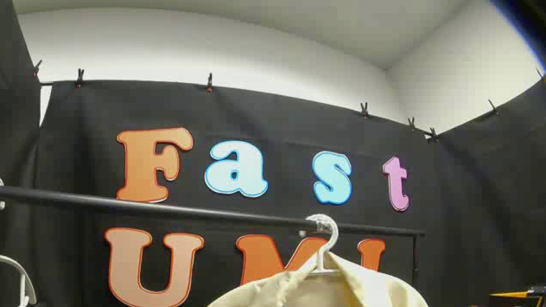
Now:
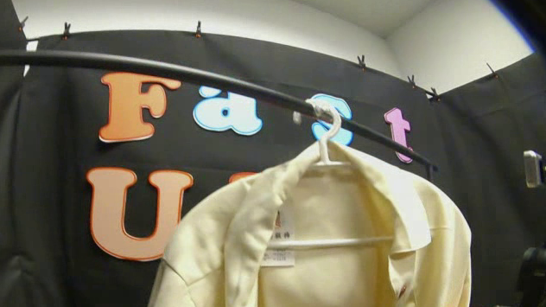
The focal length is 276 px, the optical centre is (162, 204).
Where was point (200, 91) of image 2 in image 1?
[211, 152]
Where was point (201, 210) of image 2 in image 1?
[220, 303]
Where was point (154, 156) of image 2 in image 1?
[167, 218]
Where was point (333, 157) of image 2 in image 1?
[327, 266]
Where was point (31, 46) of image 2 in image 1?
[45, 91]
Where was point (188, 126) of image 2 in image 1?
[200, 189]
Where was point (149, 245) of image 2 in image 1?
[163, 297]
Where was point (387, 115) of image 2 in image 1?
[385, 165]
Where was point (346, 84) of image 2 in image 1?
[348, 137]
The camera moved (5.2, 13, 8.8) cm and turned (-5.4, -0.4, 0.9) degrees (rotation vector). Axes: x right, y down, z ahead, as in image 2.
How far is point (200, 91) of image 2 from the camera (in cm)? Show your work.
Match in image 1: (211, 152)
Lens distortion: too large to triangulate
Depth by eye ≈ 87.6 cm
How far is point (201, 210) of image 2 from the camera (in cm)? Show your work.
Match in image 1: (220, 303)
Lens distortion: too large to triangulate
Depth by eye ≈ 33.3 cm
